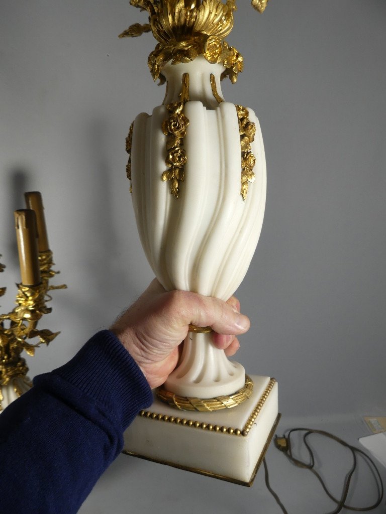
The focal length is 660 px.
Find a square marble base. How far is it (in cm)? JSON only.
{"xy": [209, 435], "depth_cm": 67.0}
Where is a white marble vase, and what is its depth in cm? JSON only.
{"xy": [197, 213], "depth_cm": 64.8}
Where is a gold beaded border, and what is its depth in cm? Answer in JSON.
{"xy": [216, 426], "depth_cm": 67.2}
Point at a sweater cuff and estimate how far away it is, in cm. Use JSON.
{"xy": [108, 376], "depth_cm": 62.5}
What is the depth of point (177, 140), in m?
0.642
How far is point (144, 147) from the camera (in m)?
0.679
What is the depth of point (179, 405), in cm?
70.0
